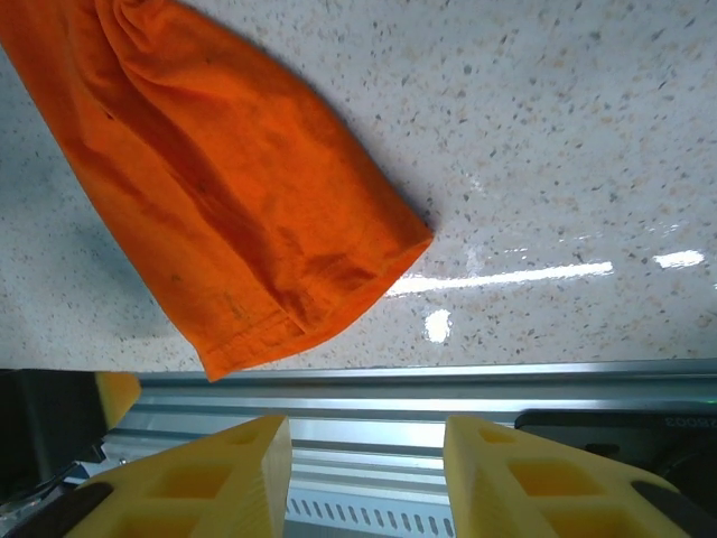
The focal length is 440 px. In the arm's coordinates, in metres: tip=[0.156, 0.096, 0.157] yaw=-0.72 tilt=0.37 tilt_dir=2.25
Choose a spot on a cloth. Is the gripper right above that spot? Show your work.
Cloth: pixel (262, 229)
Spot straight below the gripper: (471, 233)
Offset right in the picture ~ -0.122 m
Offset up in the picture ~ -0.008 m
Picture right, in the arm's axes = (cos(yaw), sin(yaw)) = (cos(-0.72), sin(-0.72)) = (0.752, -0.659)
Picture up, in the arm's axes = (-sin(yaw), cos(yaw)) = (0.659, 0.752)
Move = offset right * picture right + offset up * picture up = -0.122 * (0.752, -0.659) + (-0.008) * (0.659, 0.752) = (-0.097, 0.074) m
Target = tip + move = (0.156, 0.096) + (-0.097, 0.074) = (0.059, 0.170) m
Length of the move = sqrt((-0.097)**2 + 0.074**2) = 0.122 m
Lined up (within 0.02 m)? 0.122 >= 0.02, so no
